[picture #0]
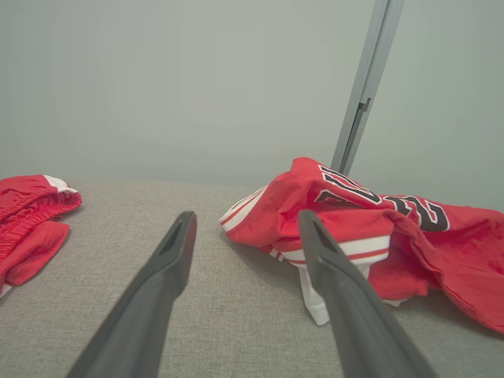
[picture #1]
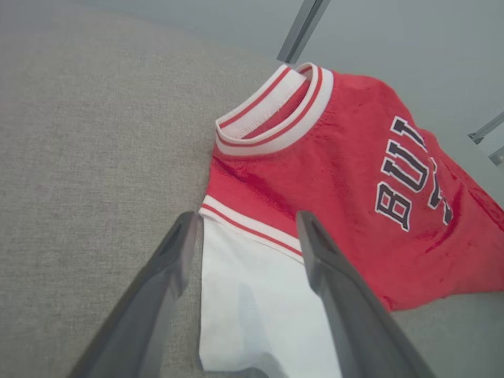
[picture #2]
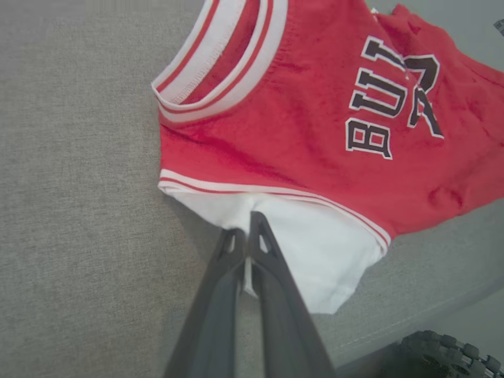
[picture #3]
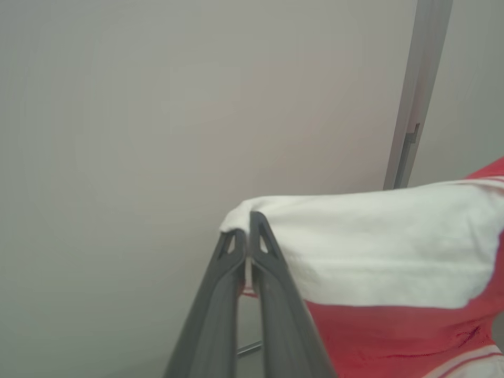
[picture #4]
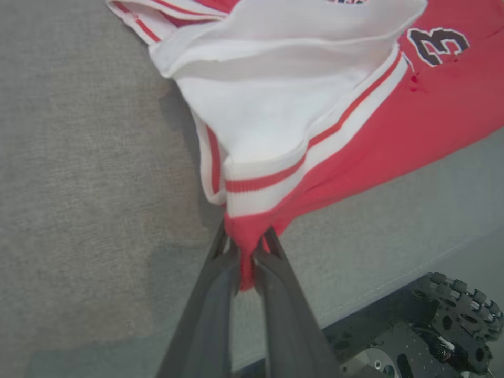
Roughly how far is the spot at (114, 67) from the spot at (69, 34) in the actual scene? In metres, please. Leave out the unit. 0.029
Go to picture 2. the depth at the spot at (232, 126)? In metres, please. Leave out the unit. 0.178
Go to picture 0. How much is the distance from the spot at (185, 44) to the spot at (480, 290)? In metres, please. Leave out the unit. 0.647
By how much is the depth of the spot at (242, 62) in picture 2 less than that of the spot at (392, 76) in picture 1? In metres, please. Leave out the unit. 0.649
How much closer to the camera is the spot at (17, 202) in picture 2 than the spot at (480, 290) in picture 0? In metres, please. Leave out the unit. 0.087
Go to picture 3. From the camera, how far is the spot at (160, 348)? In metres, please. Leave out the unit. 0.410
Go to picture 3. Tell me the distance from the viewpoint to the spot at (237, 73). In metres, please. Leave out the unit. 0.275
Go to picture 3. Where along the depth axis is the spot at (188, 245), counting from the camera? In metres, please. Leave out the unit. 0.344
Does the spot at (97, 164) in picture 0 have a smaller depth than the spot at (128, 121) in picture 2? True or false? False.
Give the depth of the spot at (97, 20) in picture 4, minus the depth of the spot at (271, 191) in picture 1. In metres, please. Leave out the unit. -0.050
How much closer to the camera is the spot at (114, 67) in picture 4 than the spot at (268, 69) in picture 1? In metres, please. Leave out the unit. 0.212
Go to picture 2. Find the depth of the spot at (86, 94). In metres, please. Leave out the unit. 0.180
